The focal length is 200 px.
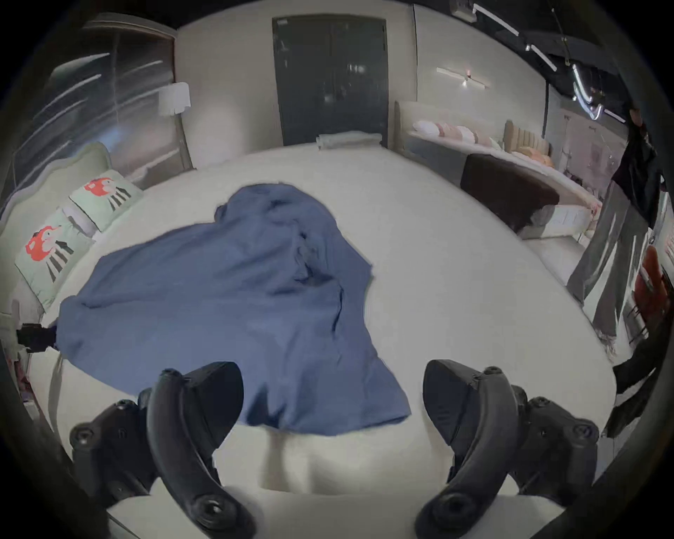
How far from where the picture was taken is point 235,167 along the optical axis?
741mm

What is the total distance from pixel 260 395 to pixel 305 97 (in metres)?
2.896

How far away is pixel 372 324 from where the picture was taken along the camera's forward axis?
0.178 m

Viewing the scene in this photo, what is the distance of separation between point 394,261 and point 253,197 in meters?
0.294

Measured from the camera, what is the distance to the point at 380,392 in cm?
13.3

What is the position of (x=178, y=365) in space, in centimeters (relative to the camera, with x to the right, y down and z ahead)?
(-15.4, 9.2, 13.9)

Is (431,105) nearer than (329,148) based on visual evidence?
No

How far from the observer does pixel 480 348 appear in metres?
0.151

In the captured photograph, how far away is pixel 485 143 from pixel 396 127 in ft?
4.300

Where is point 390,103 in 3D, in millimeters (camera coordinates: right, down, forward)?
(737, -2288, 2042)

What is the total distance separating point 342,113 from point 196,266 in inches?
109.96

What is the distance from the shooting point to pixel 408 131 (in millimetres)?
2078

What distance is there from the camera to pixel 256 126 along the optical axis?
199.4cm

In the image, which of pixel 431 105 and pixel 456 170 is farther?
pixel 431 105

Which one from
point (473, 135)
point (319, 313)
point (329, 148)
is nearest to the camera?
point (319, 313)

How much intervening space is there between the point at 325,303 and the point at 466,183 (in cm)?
169.6

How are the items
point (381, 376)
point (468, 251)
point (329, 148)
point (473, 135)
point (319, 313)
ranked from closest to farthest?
point (381, 376), point (319, 313), point (468, 251), point (329, 148), point (473, 135)

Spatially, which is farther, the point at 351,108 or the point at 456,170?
the point at 351,108

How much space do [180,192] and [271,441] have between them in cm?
86.8

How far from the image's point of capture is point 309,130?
86.35 inches

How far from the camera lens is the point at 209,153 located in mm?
2018

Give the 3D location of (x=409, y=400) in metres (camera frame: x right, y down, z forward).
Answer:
(0.056, 0.102, 0.128)

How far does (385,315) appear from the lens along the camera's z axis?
0.185 meters
